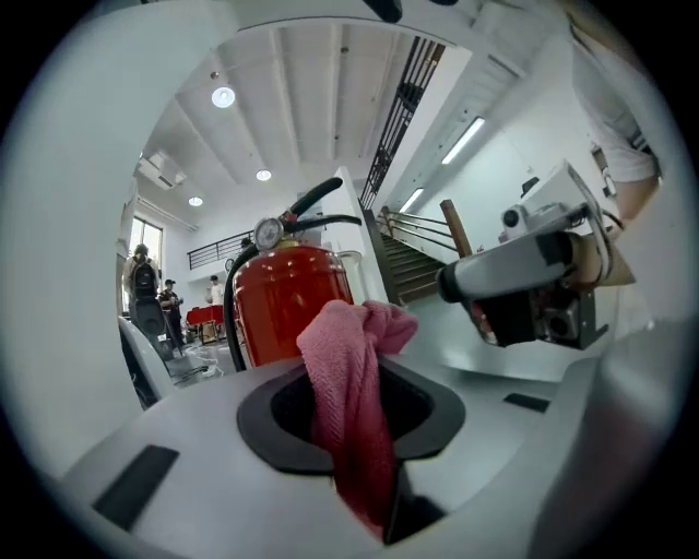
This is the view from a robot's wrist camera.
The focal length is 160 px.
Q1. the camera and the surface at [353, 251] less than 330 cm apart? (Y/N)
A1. Y

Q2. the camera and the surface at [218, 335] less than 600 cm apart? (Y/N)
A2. Y

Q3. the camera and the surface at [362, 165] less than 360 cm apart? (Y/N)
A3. N

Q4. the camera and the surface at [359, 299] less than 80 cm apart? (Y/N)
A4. N

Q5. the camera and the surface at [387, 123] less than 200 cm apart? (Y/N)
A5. N

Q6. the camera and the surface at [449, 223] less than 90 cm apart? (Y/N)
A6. N

